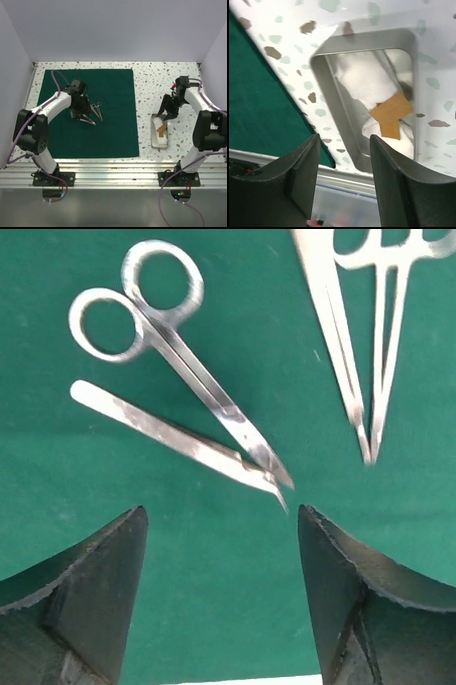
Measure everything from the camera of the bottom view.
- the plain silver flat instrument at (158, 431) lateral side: Left
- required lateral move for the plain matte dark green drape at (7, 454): Left
